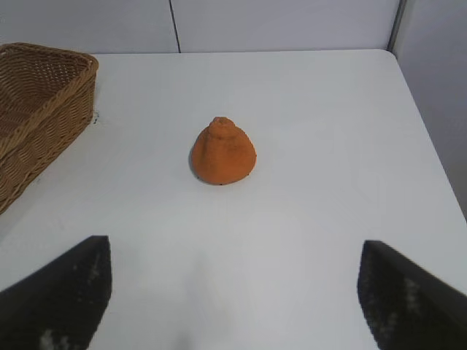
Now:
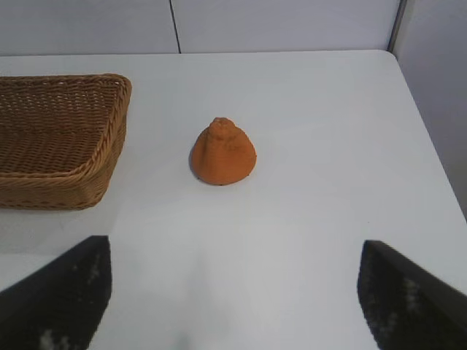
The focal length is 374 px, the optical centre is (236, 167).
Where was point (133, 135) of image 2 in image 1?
[132, 134]
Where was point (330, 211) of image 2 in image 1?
[330, 211]
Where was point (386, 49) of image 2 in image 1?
[386, 48]
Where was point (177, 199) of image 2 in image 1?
[177, 199]
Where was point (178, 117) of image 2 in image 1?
[178, 117]
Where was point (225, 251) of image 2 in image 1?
[225, 251]
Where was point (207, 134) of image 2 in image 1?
[207, 134]
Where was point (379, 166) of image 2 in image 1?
[379, 166]
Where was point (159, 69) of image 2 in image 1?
[159, 69]
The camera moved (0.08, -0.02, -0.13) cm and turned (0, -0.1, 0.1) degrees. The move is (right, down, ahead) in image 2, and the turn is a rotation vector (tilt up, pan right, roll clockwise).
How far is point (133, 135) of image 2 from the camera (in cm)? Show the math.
In image 1: (132, 134)
Lens distortion: small
With the camera's turn undone = (132, 134) rotated by (0, 0.1, -0.1) degrees = (133, 134)
Parallax in y = 134 − 135 = -1 px, too small to triangulate
Estimated depth ≈ 54.9 cm
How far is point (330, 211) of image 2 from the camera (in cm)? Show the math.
In image 1: (330, 211)
Lens distortion: small
With the camera's turn undone = (330, 211) rotated by (0, 0.1, -0.1) degrees = (331, 211)
Parallax in x = 331 − 330 = 1 px, too small to triangulate
Estimated depth ≈ 43.4 cm
